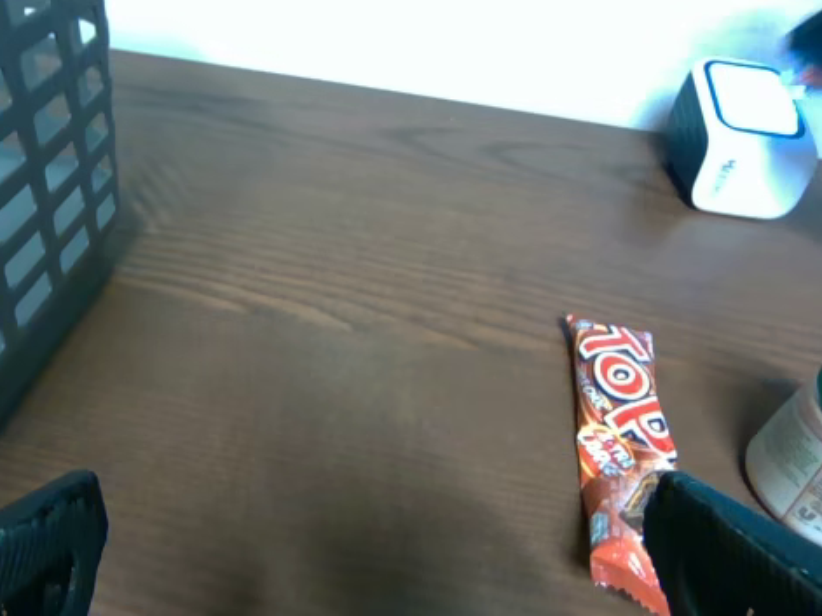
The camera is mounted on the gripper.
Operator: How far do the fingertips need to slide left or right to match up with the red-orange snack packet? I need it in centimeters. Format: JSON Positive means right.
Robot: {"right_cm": 12.1}
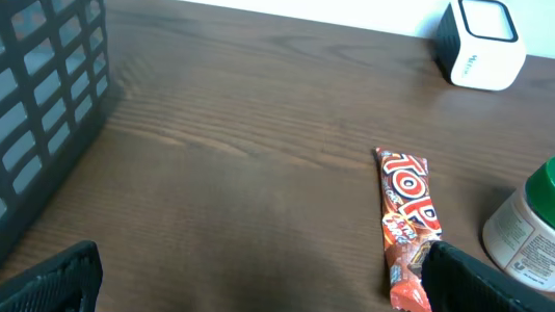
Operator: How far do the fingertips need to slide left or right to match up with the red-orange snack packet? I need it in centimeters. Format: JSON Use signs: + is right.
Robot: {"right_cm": 12.1}
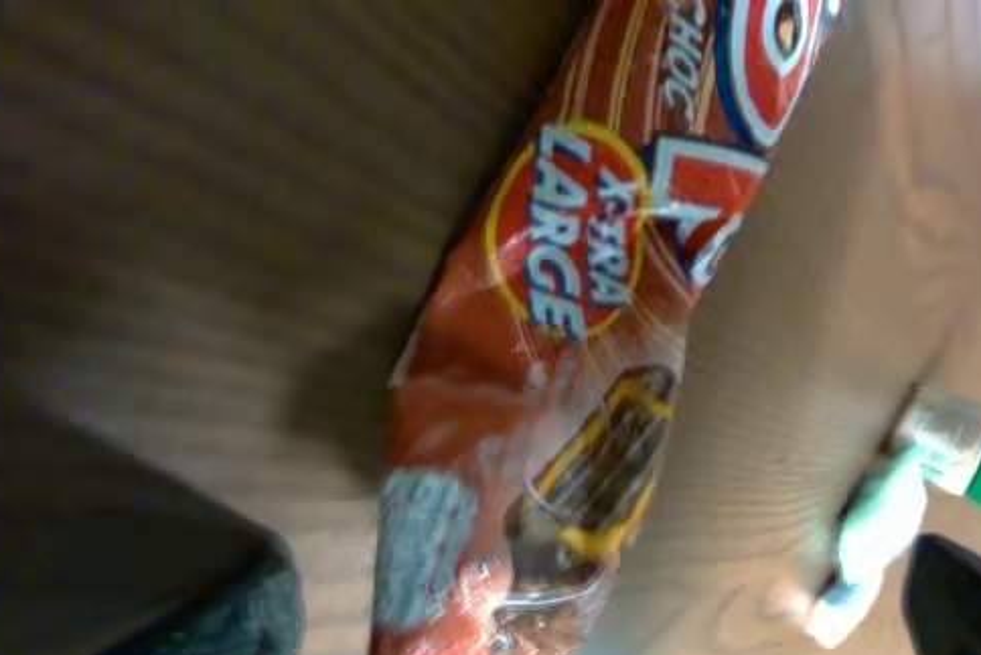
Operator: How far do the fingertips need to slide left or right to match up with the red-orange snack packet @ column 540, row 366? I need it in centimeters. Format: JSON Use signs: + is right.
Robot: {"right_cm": -0.6}
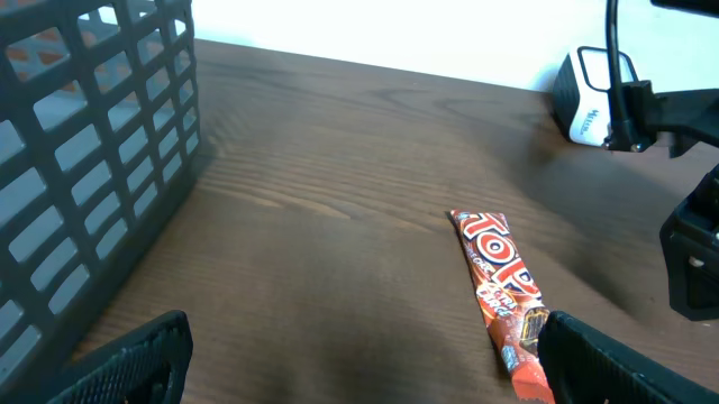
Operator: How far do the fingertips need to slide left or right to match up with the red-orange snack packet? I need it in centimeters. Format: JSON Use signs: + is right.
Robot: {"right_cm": 10.4}
